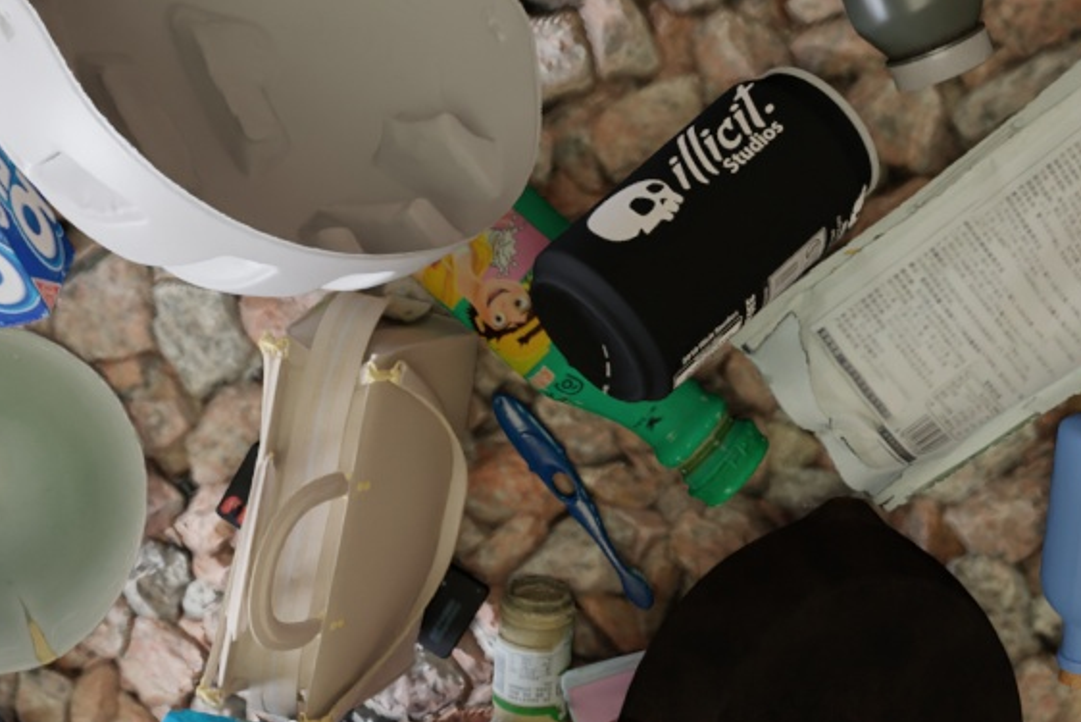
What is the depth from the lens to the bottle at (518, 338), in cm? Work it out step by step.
Edge pixels: (475, 239), (746, 485)
True size across the view ≈ 16.8 cm
Apparent size = sqrt((746 - 475)^2 + (485 - 239)^2) = 366 px
Focal length ≈ 1760 px
Depth = focal length * true size / apparent size = 1760 * 16.8 / 366 = 80.8 cm
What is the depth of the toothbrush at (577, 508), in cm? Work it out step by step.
Edge pixels: (498, 390), (651, 608)
True size across the view ≈ 13.1 cm
Apparent size = sqrt((651 - 498)^2 + (608 - 390)^2) = 266 px
Depth = focal length * true size / apparent size = 1760 * 13.1 / 266 = 86.7 cm
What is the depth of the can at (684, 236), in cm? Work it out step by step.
Edge pixels: (563, 356), (852, 108)
True size across the view ≈ 16.2 cm
Apparent size = sqrt((852 - 563)^2 + (356 - 108)^2) = 381 px
Depth = focal length * true size / apparent size = 1760 * 16.2 / 381 = 74.8 cm
